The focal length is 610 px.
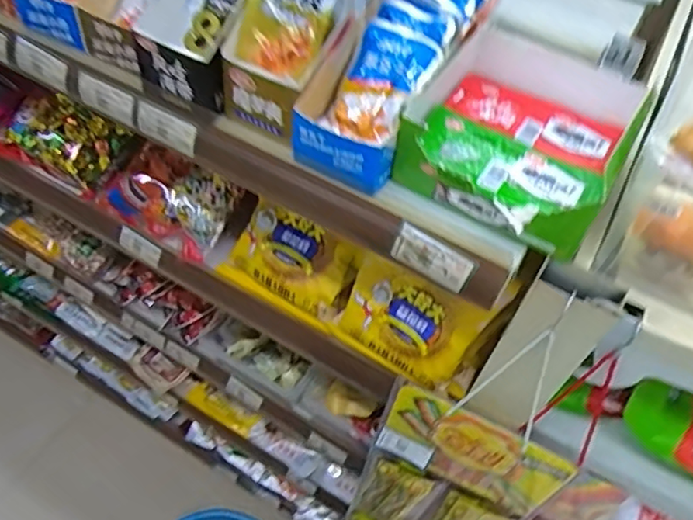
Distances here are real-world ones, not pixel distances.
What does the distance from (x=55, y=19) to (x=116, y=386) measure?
37.66 inches

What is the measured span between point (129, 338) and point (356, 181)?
832 mm

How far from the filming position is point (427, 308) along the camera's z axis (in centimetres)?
58.4

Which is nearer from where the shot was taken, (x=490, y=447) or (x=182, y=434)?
(x=490, y=447)

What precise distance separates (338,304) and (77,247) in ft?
1.57

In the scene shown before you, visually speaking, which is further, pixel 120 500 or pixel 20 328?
pixel 120 500

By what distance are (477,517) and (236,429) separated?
51.6 cm

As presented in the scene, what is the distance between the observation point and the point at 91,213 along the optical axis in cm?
72.1

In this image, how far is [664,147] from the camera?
1.449 feet

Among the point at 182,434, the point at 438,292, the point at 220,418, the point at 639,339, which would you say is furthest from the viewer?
the point at 182,434

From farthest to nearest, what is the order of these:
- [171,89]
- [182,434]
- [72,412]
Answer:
[72,412] → [182,434] → [171,89]

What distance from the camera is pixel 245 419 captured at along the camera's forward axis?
42.97 inches

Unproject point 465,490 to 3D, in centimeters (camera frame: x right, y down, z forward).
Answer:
(13.3, 25.8, 68.2)

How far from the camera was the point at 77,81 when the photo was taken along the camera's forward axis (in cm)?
51.2

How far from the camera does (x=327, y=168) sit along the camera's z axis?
461 millimetres

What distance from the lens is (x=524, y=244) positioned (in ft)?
1.45

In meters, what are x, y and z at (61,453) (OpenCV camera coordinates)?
(-0.802, 0.545, 1.700)

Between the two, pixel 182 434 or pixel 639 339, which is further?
pixel 182 434

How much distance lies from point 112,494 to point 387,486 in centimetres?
133.2

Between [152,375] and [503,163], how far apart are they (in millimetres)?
845

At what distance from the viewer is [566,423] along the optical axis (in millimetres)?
587

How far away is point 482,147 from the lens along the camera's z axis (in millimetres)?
464

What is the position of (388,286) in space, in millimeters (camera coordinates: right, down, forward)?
(41, 25, 597)
